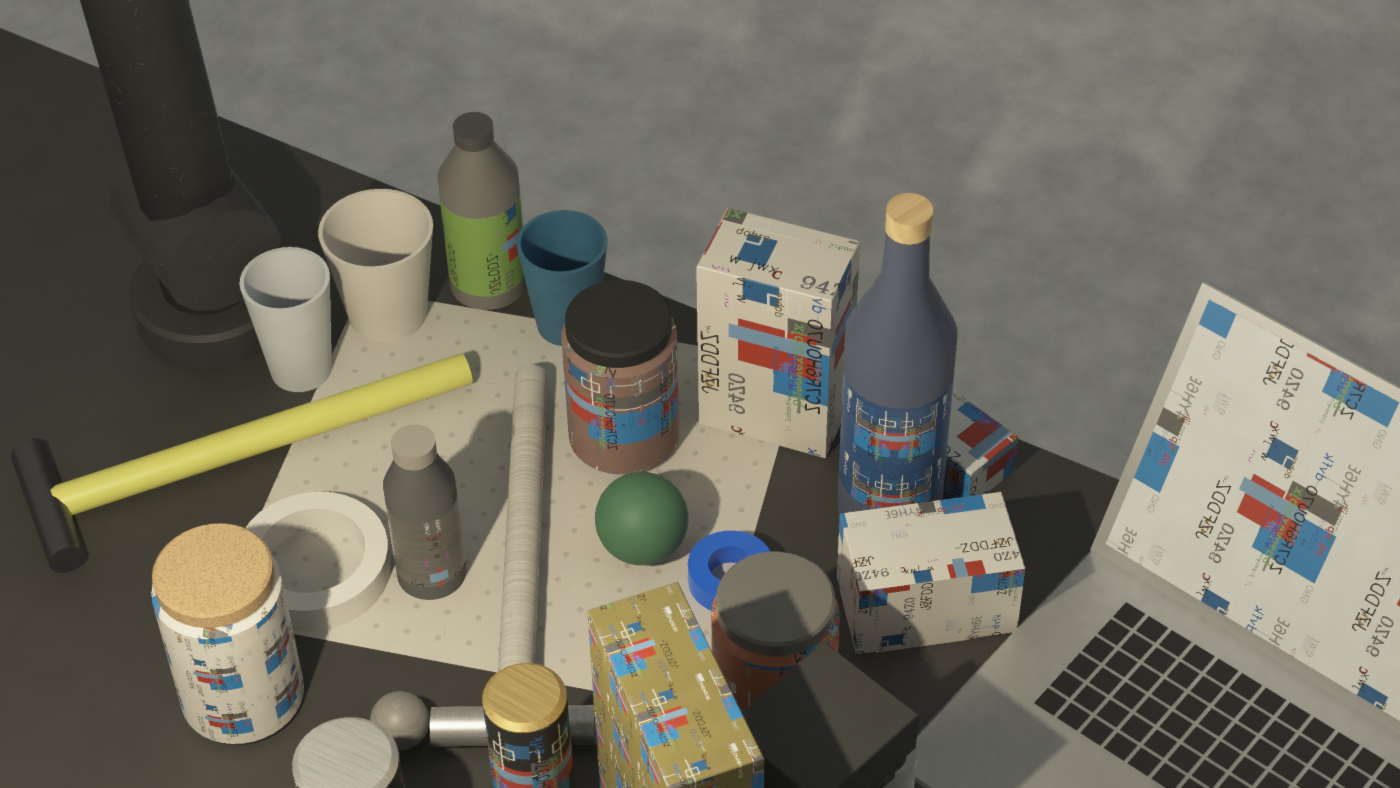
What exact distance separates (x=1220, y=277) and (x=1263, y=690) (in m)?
1.58

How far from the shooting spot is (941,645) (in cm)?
182.2

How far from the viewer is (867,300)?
1743 millimetres

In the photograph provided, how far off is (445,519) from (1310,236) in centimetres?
183.6

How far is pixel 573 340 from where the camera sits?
184.2 centimetres

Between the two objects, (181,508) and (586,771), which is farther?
(181,508)

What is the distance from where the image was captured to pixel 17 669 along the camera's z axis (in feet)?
5.96

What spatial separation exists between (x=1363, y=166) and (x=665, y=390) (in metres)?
1.81

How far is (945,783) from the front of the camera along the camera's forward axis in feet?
5.68

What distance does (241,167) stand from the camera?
7.064 feet

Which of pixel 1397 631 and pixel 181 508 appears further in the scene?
pixel 181 508

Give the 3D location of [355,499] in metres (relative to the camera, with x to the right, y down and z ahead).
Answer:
(-0.248, 0.076, 1.884)

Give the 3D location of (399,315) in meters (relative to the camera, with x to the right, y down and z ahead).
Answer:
(-0.230, -0.060, 1.996)

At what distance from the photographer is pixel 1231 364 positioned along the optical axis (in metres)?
1.77

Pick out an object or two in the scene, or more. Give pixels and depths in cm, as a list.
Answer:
- bottle [481, 216]: 196.6 cm
- cup [380, 242]: 202.8 cm

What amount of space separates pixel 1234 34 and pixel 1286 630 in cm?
196.0

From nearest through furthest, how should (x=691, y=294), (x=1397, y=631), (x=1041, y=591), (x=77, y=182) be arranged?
(x=1397, y=631), (x=1041, y=591), (x=77, y=182), (x=691, y=294)

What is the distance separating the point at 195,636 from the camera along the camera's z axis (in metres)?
1.68
